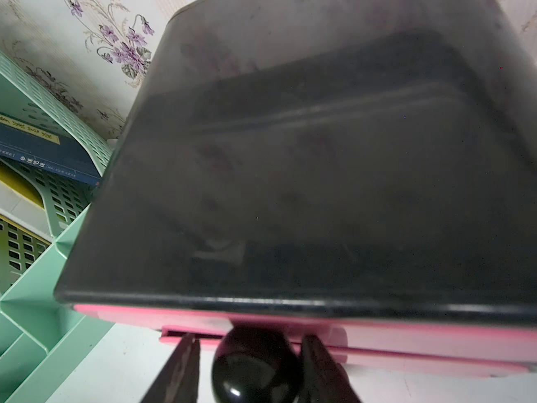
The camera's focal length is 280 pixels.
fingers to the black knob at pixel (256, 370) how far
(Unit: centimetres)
1.6 cm
